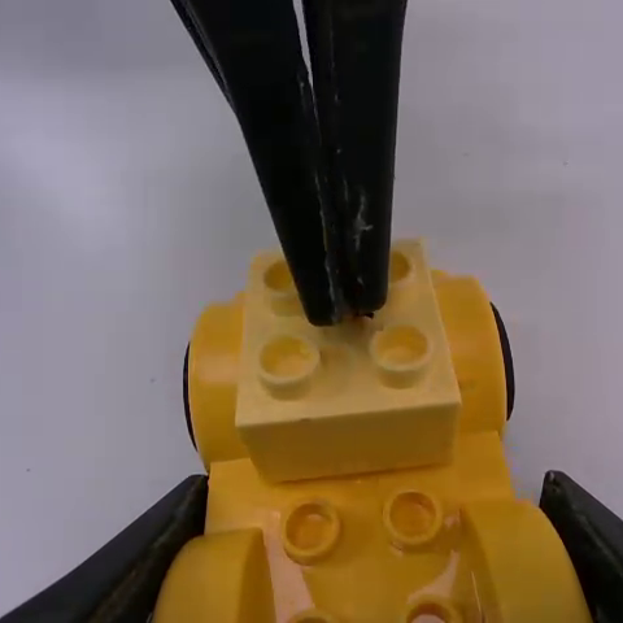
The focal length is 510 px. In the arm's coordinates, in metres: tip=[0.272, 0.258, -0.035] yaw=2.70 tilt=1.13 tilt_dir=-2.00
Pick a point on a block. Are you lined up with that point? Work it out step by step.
Block: pixel (356, 396)
Spot straight below the gripper: (380, 504)
Gap right in the picture ≈ -0.002 m
Gap up in the picture ≈ 0.006 m
Picture right, in the arm's axes = (cos(yaw), sin(yaw)) = (cos(2.70), sin(2.70)) = (-0.904, 0.427)
Picture up, in the arm's axes = (-sin(yaw), cos(yaw)) = (-0.427, -0.904)
Move = gap right * picture right + gap up * picture up = -0.002 * (-0.904, 0.427) + 0.006 * (-0.427, -0.904) = (-0.001, -0.006) m
Goal = tip + move = (0.272, 0.258) + (-0.001, -0.006) = (0.271, 0.252) m
Length of the move = sqrt((-0.001)^2 + (-0.006)^2) = 0.006 m
Lined up (within 0.02 m)? 0.006 < 0.02, so yes
